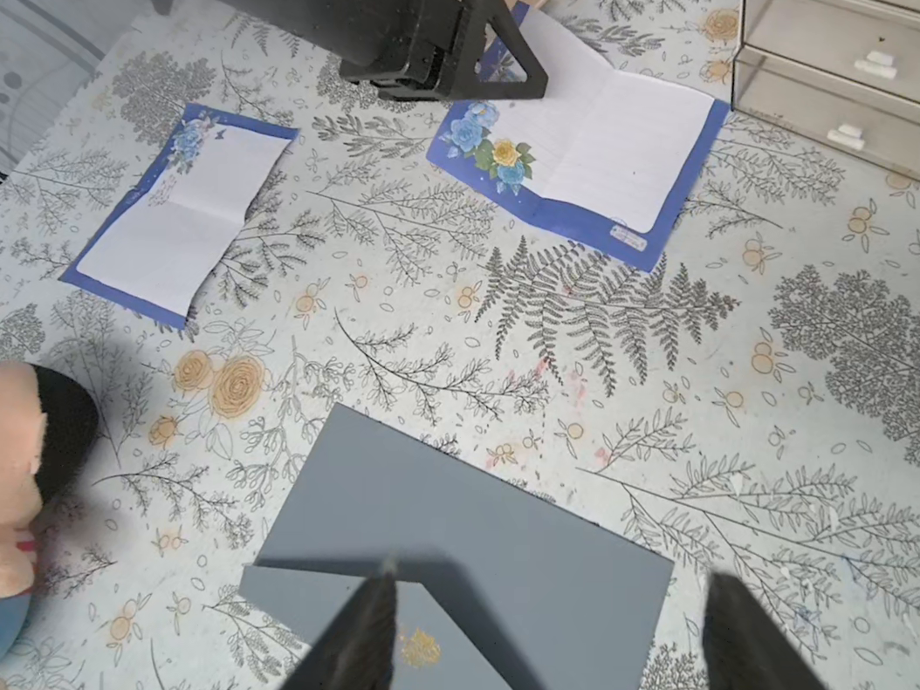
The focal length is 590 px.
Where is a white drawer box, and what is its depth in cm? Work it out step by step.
Pixel: (915, 58)
Endpoints: (892, 93), (914, 16)
Span in the image = √((914 − 892)² + (93 − 16)²) = 80 px
Actual span ≈ 3.7 cm
Depth = focal length × actual span / span in the image = 590 × 3.7 / 80 = 27.3 cm
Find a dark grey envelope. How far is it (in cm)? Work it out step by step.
Pixel: (553, 591)
Endpoints: (285, 500), (639, 680)
Span in the image = √((639 − 285)² + (680 − 500)²) = 397 px
Actual span ≈ 21.8 cm
Depth = focal length × actual span / span in the image = 590 × 21.8 / 397 = 32.4 cm
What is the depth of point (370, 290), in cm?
39.7
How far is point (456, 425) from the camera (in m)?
0.346
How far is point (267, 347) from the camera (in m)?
0.398
